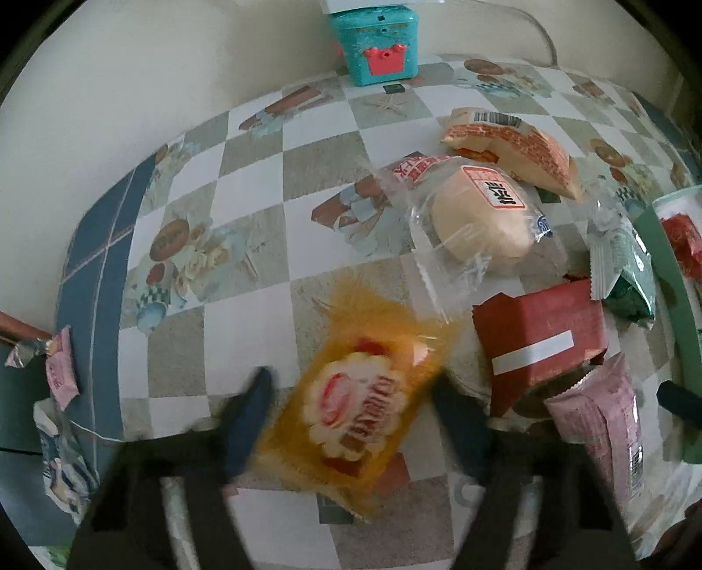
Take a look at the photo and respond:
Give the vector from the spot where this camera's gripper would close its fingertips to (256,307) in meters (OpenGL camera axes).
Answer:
(-0.057, 0.031, -0.027)

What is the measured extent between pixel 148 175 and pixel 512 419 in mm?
440

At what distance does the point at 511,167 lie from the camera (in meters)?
0.135

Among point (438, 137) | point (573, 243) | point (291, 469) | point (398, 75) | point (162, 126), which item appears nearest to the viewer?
point (291, 469)

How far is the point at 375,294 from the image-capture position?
146mm

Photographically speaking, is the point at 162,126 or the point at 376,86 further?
the point at 162,126

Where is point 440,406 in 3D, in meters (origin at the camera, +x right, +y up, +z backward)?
(0.032, -0.037, -0.087)

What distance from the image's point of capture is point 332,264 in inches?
6.15

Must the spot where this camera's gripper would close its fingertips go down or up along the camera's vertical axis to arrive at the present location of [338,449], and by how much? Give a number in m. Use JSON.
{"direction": "down", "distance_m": 0.019}

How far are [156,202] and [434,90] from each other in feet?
1.018

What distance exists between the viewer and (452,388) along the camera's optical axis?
3.40 inches

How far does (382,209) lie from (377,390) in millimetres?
113

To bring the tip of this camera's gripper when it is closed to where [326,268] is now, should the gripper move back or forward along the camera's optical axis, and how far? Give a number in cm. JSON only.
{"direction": "forward", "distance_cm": 2.6}

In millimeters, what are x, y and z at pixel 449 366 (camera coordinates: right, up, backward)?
(51, -33, -127)

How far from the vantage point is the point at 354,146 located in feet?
0.604

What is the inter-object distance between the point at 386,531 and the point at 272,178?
250mm

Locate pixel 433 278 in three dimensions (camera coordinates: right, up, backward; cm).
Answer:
(3.2, 0.9, -10.1)

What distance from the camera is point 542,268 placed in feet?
0.427

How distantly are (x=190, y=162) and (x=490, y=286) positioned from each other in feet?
1.006

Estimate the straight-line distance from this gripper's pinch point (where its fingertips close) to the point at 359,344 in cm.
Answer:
3.7

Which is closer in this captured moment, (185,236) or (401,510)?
(401,510)

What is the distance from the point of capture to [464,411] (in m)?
0.075

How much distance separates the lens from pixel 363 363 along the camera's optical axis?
0.096 m

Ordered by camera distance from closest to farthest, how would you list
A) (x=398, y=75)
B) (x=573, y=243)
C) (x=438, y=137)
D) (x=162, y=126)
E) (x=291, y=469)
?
1. (x=291, y=469)
2. (x=573, y=243)
3. (x=438, y=137)
4. (x=398, y=75)
5. (x=162, y=126)

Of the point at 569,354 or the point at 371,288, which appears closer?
the point at 569,354

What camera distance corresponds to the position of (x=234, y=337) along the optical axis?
0.508ft

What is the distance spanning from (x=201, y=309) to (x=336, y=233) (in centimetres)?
10.6
